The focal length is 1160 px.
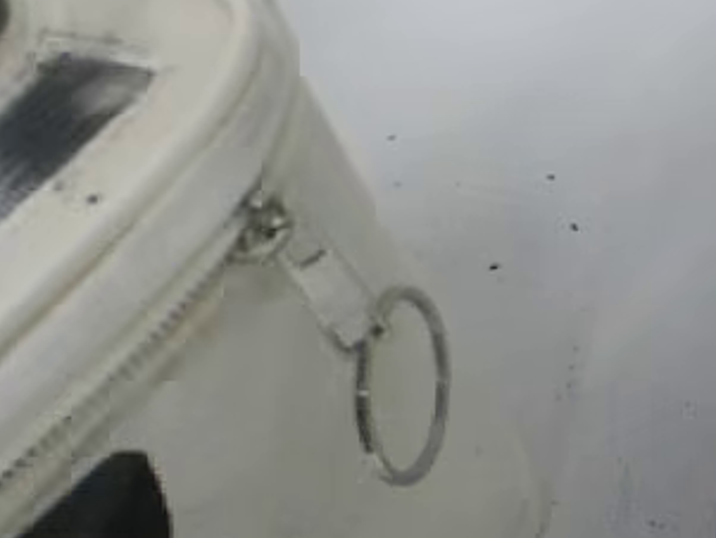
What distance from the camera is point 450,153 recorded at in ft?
1.016

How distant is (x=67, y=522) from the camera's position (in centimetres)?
10.3

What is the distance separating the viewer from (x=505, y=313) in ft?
0.902

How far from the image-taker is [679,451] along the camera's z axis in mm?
238

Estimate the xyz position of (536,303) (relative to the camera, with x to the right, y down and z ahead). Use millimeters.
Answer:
(42, 8, 273)

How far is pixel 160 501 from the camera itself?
11.9cm

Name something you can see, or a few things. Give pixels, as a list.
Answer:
- zipper track (48,448)

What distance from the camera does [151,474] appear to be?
115 mm

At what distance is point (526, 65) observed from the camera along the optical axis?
1.037 ft

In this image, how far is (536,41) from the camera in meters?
0.320
